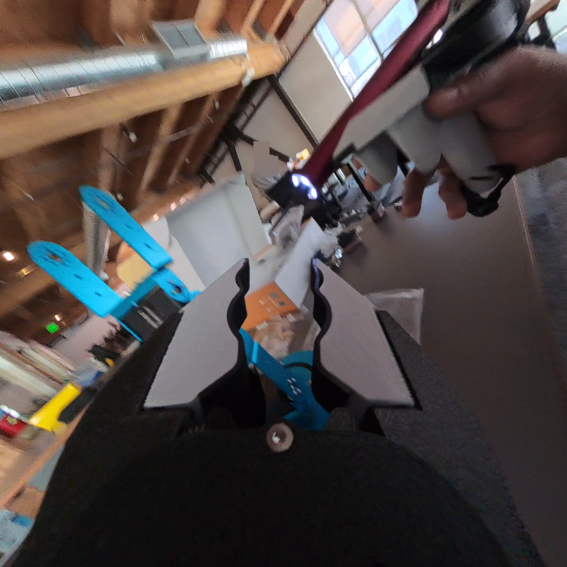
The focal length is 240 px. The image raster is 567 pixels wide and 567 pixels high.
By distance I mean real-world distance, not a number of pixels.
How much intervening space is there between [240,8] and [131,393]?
5761 millimetres

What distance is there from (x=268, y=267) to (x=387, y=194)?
9.554ft

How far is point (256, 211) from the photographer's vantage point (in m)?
0.775

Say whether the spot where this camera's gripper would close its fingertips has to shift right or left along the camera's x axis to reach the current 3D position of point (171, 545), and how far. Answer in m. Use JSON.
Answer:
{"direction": "left", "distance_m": 0.018}

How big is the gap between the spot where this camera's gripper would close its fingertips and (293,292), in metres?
0.374

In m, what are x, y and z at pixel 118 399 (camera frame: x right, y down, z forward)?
(-0.043, 0.031, 0.063)

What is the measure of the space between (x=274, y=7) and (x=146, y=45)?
127.65 inches

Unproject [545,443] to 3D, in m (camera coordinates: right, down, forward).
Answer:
(0.166, 0.101, 0.151)

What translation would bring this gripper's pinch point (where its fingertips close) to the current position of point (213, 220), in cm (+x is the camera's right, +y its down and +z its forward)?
(-20.8, -17.4, 55.6)

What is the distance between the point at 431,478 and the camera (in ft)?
0.150

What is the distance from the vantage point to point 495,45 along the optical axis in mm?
133

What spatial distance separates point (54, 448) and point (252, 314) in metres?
1.041

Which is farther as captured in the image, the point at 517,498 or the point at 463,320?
the point at 463,320

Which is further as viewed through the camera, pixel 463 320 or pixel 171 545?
pixel 463 320

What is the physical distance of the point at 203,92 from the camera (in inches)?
149.85

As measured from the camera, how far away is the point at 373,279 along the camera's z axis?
16.37 inches

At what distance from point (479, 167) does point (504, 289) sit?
0.135 m

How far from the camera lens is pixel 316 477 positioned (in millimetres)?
46

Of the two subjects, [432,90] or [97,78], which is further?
[97,78]

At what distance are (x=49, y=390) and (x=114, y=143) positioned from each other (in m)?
4.681

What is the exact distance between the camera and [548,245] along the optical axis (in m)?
1.076

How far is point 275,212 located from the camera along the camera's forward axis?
120.13 inches

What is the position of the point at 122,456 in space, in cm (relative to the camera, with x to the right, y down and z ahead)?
(-3.5, 3.8, 5.2)

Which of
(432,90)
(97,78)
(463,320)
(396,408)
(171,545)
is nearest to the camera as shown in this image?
(171,545)

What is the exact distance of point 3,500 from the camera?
82.4cm

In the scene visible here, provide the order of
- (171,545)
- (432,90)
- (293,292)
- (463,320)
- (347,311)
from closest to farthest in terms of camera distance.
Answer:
(171,545) < (347,311) < (432,90) < (463,320) < (293,292)

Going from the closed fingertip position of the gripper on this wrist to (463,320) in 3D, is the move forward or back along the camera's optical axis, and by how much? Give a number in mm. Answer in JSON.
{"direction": "forward", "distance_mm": 96}
